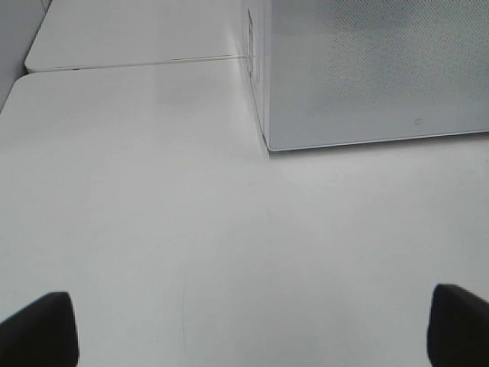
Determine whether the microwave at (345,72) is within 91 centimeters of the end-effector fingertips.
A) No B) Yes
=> B
